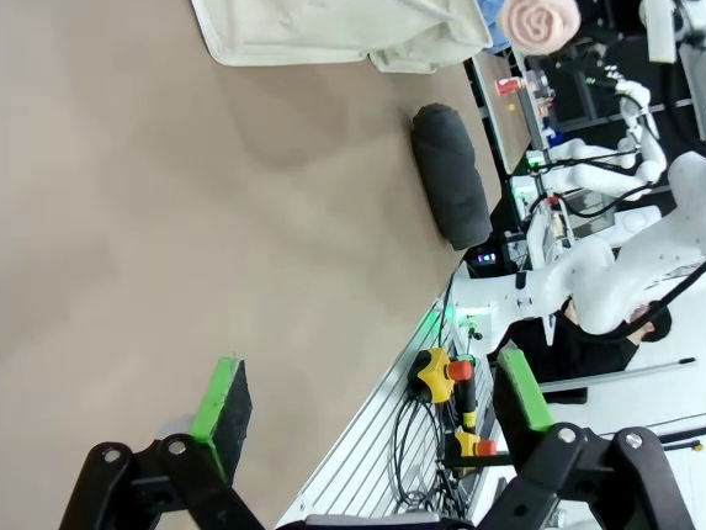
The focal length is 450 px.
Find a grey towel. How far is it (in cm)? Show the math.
Location: (452, 174)
Endpoints: (429, 105), (472, 247)
Apparent size = sqrt((472 - 429)**2 + (247 - 105)**2) = 148 px
True size ~ 21.2 cm
Distance from the camera = focal length * true size / apparent size = 450 * 21.2 / 148 = 64.5 cm
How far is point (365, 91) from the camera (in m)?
0.53
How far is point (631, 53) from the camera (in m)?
3.51
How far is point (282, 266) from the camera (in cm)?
34.1
